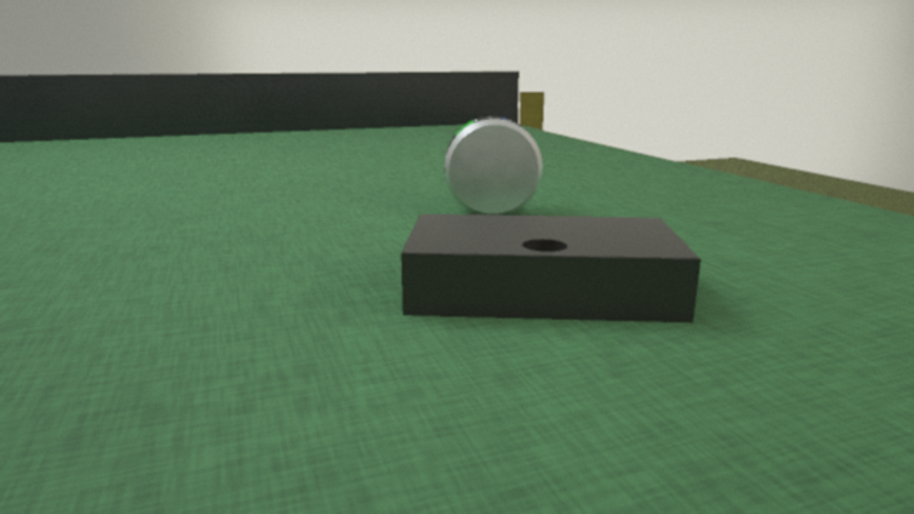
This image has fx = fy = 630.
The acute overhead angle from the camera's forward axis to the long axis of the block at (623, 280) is 86°.
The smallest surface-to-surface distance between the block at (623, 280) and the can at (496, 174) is 132 millimetres.
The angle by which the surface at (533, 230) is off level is 0°.
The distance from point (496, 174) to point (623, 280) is 231 millimetres.
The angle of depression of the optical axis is 18°.
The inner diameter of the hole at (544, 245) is 25 millimetres.
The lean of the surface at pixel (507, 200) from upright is 1°.
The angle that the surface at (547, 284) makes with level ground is 90°.
